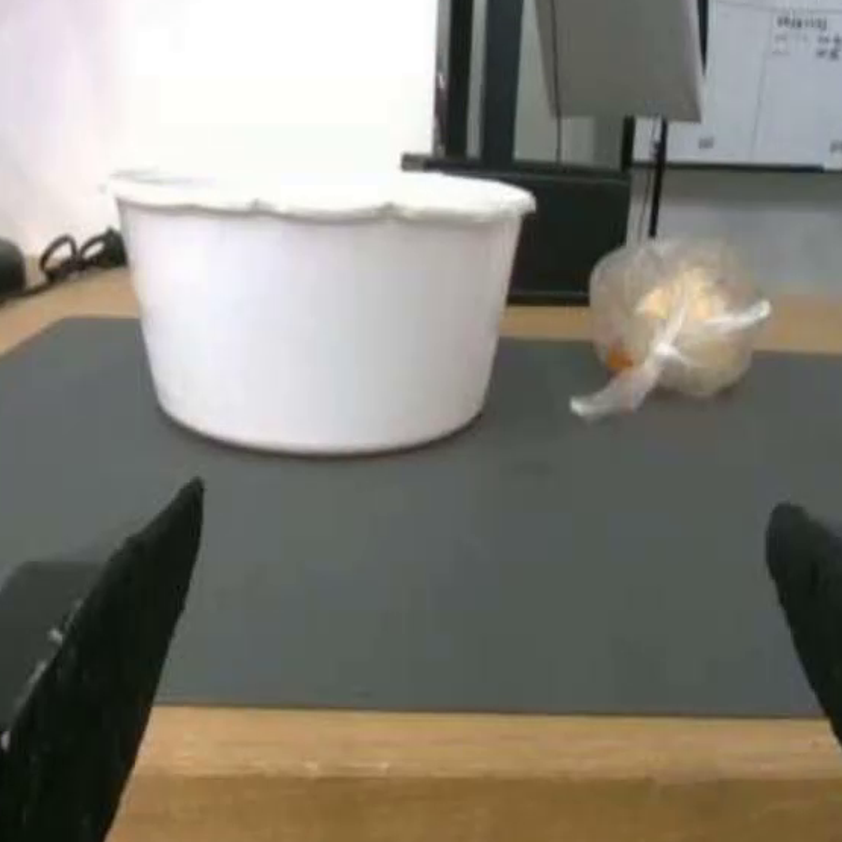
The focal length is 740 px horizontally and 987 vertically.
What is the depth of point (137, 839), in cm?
21.4
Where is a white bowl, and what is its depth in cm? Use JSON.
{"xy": [322, 314], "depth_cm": 34.5}
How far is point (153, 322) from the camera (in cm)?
37.2
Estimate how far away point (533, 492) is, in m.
0.359
